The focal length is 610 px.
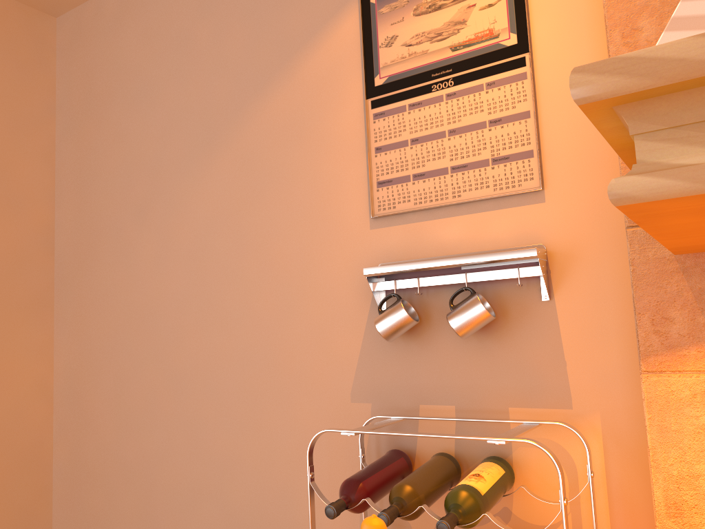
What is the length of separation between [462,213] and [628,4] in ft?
1.68

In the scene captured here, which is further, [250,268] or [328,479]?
[250,268]

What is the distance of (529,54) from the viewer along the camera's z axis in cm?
130

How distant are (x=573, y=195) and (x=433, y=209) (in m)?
0.31

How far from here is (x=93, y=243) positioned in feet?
6.92

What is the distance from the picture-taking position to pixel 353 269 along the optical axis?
4.99ft

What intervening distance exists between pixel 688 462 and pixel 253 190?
4.02 ft

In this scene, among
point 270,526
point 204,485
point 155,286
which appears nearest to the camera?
point 270,526

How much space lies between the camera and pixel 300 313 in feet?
5.25

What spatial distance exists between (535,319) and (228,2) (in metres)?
1.30

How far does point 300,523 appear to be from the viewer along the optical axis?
5.09 feet

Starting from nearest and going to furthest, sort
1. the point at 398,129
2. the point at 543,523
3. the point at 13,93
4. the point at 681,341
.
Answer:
1. the point at 681,341
2. the point at 543,523
3. the point at 398,129
4. the point at 13,93

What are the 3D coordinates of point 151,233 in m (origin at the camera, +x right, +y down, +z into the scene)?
(-0.64, -0.10, 1.95)

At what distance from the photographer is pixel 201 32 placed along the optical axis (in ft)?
6.19

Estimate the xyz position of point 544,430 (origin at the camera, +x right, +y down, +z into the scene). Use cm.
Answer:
(39, 34, 124)

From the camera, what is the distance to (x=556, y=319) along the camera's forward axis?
4.07 feet

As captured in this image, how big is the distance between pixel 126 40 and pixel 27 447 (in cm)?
143

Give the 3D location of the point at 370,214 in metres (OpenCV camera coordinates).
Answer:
(0.04, -0.12, 1.50)

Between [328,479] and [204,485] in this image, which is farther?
[204,485]

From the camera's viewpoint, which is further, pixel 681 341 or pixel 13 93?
pixel 13 93

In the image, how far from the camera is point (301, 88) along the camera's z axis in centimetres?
165

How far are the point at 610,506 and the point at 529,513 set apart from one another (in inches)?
6.3

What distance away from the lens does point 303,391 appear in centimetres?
158
